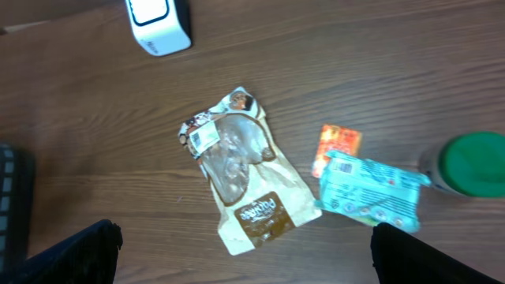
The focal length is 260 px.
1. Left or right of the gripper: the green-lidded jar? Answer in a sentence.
With respect to the fingers, the green-lidded jar is located on the right.
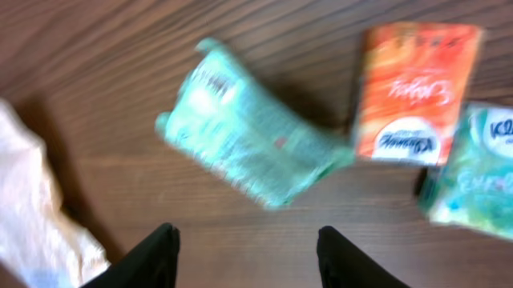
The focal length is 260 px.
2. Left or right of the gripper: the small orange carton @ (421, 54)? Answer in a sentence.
With respect to the fingers, the small orange carton is located on the right.
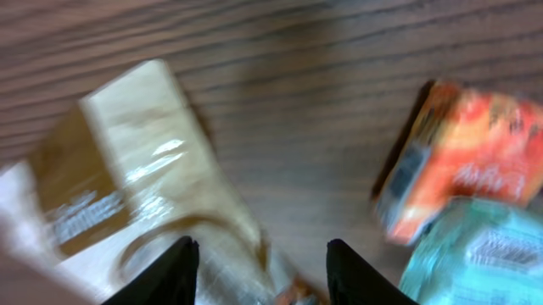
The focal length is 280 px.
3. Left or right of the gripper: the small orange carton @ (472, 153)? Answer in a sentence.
With respect to the fingers, the small orange carton is located on the right.
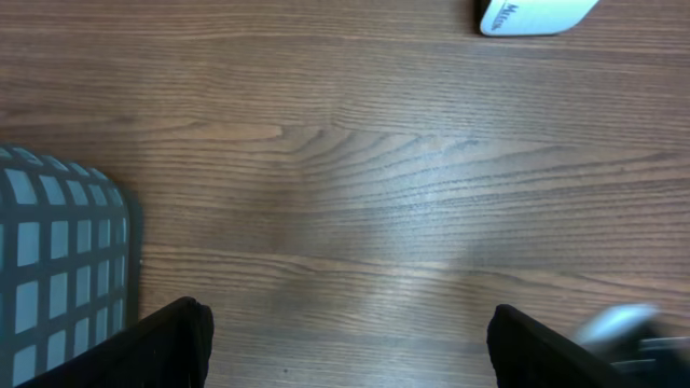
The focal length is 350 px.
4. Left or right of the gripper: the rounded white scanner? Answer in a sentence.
With respect to the fingers, the rounded white scanner is located on the right.
